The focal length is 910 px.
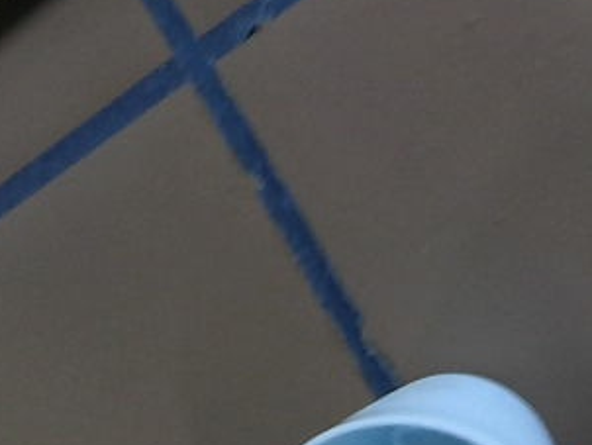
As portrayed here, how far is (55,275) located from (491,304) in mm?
144

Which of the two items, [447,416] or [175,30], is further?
[175,30]

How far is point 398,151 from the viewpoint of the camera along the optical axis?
0.271 m

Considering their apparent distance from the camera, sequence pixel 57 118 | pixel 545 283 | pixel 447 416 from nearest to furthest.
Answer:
1. pixel 447 416
2. pixel 545 283
3. pixel 57 118

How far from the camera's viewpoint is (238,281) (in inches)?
11.42

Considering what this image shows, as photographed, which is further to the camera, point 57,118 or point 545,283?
point 57,118

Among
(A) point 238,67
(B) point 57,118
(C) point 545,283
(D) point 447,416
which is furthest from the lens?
(B) point 57,118

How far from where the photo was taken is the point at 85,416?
1.019ft

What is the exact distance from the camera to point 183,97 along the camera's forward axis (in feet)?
0.954

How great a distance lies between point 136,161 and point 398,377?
0.108 metres

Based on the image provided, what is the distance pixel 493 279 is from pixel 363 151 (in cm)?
5.4

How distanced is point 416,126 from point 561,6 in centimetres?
5.4

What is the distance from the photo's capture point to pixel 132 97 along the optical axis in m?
0.296

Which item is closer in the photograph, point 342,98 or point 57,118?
point 342,98

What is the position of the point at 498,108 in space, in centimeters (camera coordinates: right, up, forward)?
(5.9, 3.3, 26.0)

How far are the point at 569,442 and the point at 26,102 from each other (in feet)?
0.666

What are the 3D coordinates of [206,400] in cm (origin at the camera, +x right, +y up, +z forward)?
(-2.8, -5.6, 29.7)

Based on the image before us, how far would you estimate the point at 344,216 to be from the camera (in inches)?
10.93

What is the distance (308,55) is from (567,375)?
121 mm

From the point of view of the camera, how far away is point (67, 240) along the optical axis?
308 millimetres

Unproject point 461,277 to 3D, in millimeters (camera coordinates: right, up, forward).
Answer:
(49, -16, 268)

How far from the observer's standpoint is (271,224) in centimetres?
28.5

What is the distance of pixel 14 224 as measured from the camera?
1.028ft
